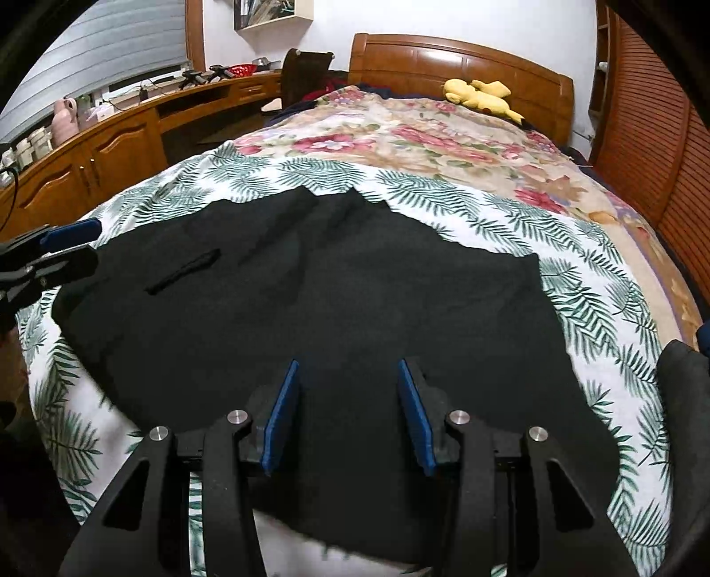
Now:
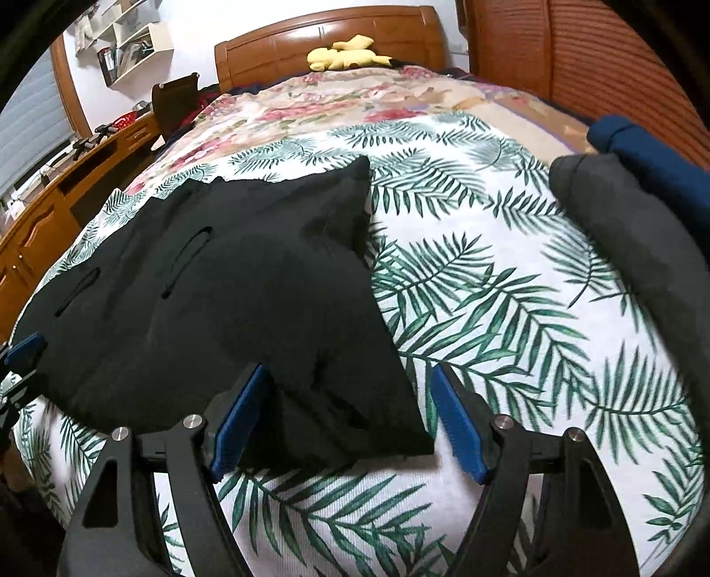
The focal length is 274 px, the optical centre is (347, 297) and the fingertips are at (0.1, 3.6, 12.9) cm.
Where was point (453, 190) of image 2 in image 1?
[597, 331]
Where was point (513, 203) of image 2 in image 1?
[631, 362]
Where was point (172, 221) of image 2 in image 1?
[336, 236]
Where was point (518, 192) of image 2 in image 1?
[635, 351]
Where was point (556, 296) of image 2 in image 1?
[634, 456]
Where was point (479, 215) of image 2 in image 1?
[611, 368]
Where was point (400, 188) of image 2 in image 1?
[564, 313]
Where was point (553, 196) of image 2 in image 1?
[654, 364]
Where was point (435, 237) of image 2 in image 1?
[583, 380]
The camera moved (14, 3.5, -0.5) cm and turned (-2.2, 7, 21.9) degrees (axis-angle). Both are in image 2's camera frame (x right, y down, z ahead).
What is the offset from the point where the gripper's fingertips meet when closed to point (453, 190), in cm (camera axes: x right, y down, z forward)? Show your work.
In image 1: (597, 331)
Lens distortion: too large to triangulate
Depth ≈ 24.5 cm
Right of the camera ≈ 10.6 cm
Down from the camera ≈ -10.8 cm
Offset = (right, down, depth) - fingertips = (10.6, -10.8, 24.5) - (0.1, 3.6, 12.9) = (10.5, -14.4, 11.6) cm
Between the fingers? no
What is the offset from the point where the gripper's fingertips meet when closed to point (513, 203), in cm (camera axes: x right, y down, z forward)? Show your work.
In image 1: (631, 362)
Lens distortion: too large to triangulate
Depth ≈ 21.0 cm
Right of the camera ≈ 15.5 cm
Down from the camera ≈ -8.8 cm
Offset = (right, down, depth) - fingertips = (15.5, -8.8, 21.0) - (0.1, 3.6, 12.9) = (15.4, -12.4, 8.1) cm
Between the fingers? no
